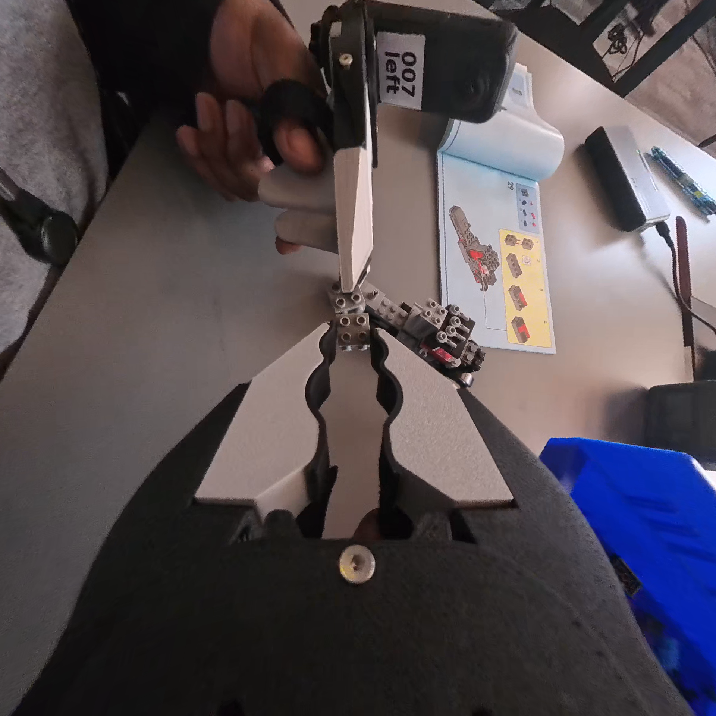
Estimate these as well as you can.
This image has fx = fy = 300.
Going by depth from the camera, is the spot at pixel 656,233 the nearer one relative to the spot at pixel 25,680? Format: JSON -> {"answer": false}
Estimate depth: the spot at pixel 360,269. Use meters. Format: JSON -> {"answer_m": 0.147}
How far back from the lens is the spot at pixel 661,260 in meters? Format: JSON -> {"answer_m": 0.377}
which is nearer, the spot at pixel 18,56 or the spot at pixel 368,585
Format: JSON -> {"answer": "spot at pixel 368,585"}
